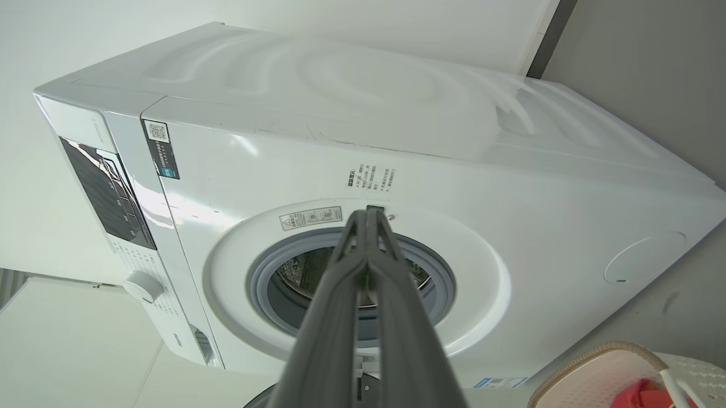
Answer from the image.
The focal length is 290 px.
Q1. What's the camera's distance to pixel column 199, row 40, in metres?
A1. Its depth is about 0.48 m.

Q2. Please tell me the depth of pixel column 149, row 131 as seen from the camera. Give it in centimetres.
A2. I'd say 27 cm.

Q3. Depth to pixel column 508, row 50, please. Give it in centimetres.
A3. Pixel column 508, row 50 sits about 77 cm away.

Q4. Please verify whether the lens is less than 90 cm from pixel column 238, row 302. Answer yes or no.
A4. Yes

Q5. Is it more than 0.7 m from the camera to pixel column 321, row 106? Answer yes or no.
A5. No

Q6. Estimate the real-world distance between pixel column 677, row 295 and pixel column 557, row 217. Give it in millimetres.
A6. ~285 mm

